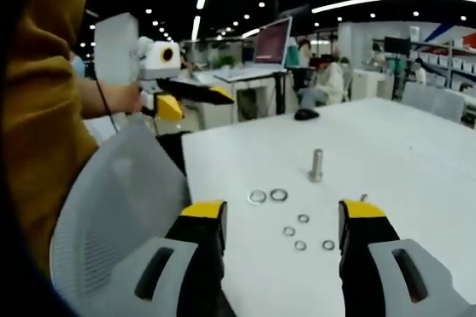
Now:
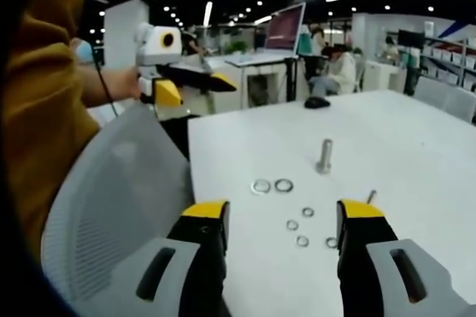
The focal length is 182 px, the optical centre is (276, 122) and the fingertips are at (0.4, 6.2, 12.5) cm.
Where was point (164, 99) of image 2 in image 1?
[165, 113]
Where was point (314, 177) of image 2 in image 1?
[307, 185]
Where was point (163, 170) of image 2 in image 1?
[160, 185]
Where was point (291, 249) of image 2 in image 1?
[289, 253]
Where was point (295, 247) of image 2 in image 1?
[293, 251]
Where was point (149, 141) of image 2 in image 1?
[145, 157]
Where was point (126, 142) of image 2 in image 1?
[124, 158]
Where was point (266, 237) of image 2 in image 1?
[264, 244]
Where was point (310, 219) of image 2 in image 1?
[306, 224]
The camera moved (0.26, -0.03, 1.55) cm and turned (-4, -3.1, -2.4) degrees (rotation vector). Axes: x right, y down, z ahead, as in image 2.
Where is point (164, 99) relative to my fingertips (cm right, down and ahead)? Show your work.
In image 1: (165, 113)
Lens distortion: too large to triangulate
Depth by eye ≈ 22.3 cm
Right of the camera ≈ -16.0 cm
Down from the camera ≈ -3.3 cm
Offset = (right, down, depth) − fingertips = (-16.0, -3.3, 22.3) − (0.4, 6.2, 12.5) = (-16.4, -9.5, 9.8) cm
Would the fingertips close on that exact spot? no
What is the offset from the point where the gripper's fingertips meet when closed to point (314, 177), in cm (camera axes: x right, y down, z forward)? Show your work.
In image 1: (307, 185)
Lens distortion: small
Without the rotation = (307, 185) rotated by (4, 3.1, 2.4) degrees = (314, 173)
Disparity in y = 173 − 177 = -4 px, too small to triangulate
Depth by eye ≈ 32.4 cm
Right of the camera ≈ 7.2 cm
Down from the camera ≈ 10.3 cm
Offset = (right, down, depth) − fingertips = (7.2, 10.3, 32.4) − (0.4, 6.2, 12.5) = (6.8, 4.1, 19.9) cm
Would the fingertips close on that exact spot? no
